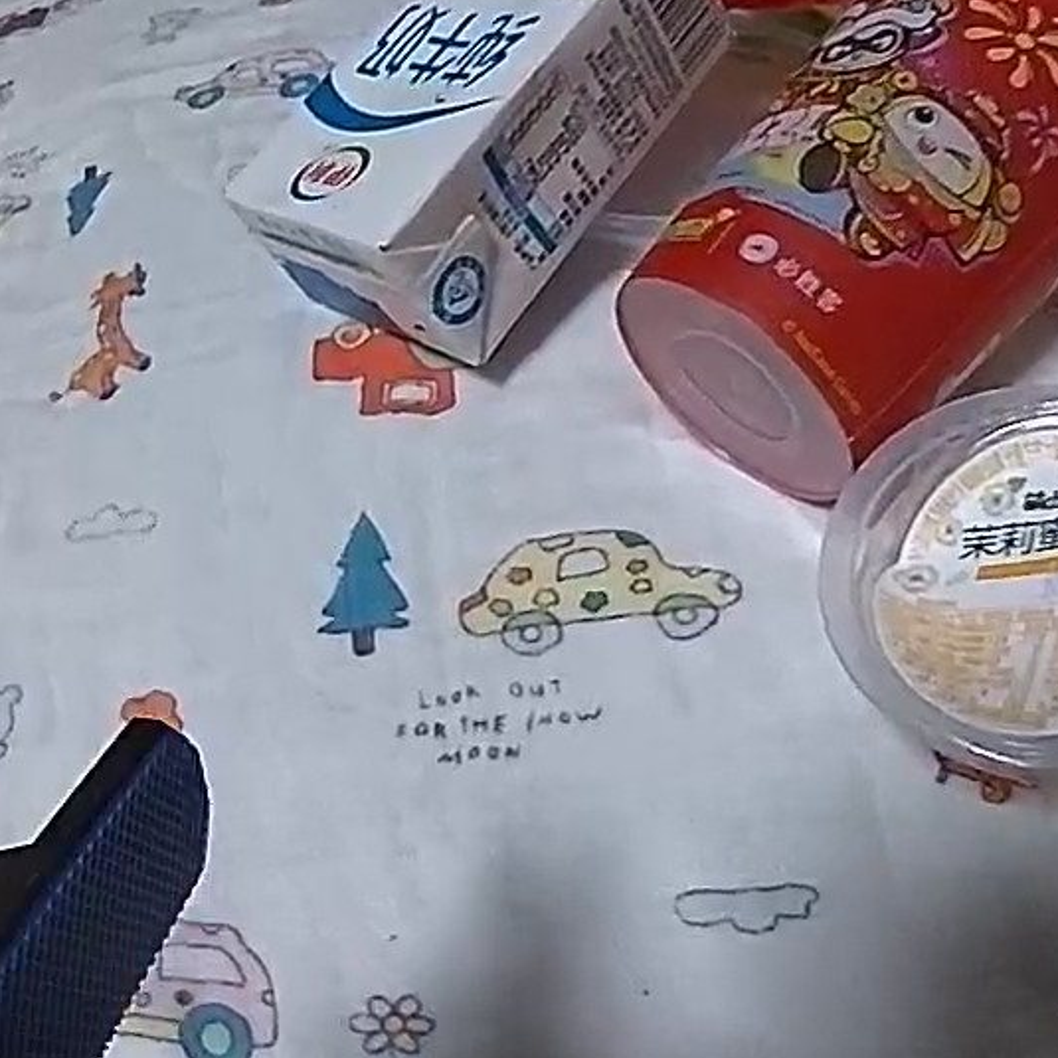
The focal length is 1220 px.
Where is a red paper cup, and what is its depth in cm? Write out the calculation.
Location: (981, 115)
Edges: (781, 92), (1049, 289)
Size in the image = sqrt((1049 - 781)**2 + (289 - 92)**2) = 333 px
Actual size ~ 6.3 cm
Distance = focal length * actual size / size in the image = 1220 * 6.3 / 333 = 23.1 cm
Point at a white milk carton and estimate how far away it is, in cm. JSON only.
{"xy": [432, 178], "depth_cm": 23.3}
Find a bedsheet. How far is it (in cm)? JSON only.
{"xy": [608, 1035], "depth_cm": 16.7}
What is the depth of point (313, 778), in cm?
20.1
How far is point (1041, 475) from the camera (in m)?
0.20
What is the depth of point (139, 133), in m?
0.36
